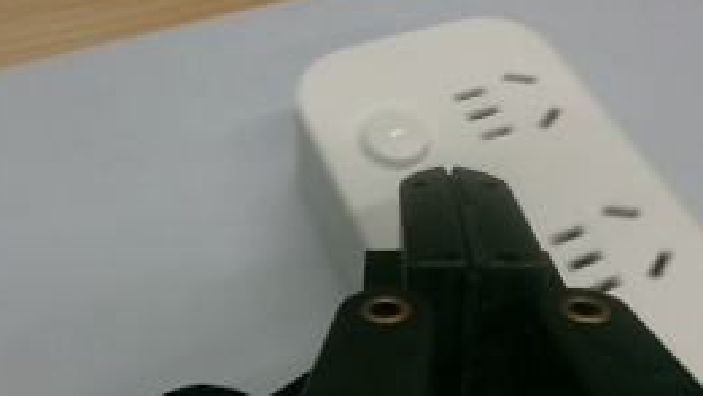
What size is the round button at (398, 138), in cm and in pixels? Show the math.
Real span: about 1.5 cm
Edge pixels: (362, 138), (429, 138)
Span in the image = 429 - 362 = 67 px
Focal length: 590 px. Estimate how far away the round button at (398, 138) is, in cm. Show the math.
Depth = focal length * real span / span in the image = 590 * 1.5 / 67 = 13.2 cm
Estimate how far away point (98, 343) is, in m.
0.133
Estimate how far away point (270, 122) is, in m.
0.173
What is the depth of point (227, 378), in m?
0.132
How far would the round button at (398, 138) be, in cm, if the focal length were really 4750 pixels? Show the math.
Depth = focal length * real span / span in the image = 4750 * 1.5 / 67 = 106.3 cm
